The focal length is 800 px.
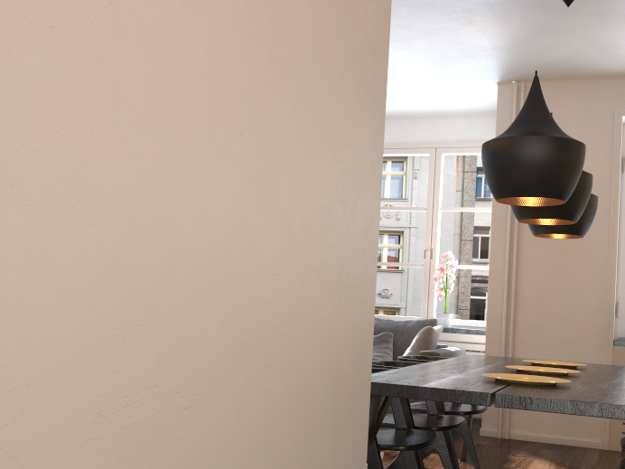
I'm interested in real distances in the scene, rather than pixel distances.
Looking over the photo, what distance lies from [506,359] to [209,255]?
14.2 ft

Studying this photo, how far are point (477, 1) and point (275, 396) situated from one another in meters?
4.27

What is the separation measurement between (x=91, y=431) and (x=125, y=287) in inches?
4.7

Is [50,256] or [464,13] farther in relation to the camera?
[464,13]

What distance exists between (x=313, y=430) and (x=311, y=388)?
2.4 inches

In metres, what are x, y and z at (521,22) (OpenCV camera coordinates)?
(1.31, -1.33, 5.07)

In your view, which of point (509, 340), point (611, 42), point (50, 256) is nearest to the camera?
point (50, 256)

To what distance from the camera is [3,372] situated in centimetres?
53

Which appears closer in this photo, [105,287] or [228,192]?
[105,287]

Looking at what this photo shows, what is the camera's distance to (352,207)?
1186 mm

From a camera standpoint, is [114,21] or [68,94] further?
[114,21]

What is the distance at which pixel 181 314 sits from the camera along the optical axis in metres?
0.74

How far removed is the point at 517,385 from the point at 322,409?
213 centimetres

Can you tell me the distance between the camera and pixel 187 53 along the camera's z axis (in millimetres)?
744

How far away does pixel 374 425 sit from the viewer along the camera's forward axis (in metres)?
2.98

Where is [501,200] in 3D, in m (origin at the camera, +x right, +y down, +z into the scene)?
(0.80, -0.14, 3.36)

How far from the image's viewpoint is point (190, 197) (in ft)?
2.47

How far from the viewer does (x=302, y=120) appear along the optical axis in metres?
1.00

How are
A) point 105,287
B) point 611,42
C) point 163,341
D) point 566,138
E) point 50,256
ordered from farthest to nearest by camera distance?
1. point 611,42
2. point 566,138
3. point 163,341
4. point 105,287
5. point 50,256

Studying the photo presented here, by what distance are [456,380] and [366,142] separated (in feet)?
6.70

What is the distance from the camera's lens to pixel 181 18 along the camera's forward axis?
0.74m

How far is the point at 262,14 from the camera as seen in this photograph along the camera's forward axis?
89 cm

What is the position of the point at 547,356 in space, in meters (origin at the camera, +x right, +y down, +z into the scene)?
(1.79, 0.93, 6.03)
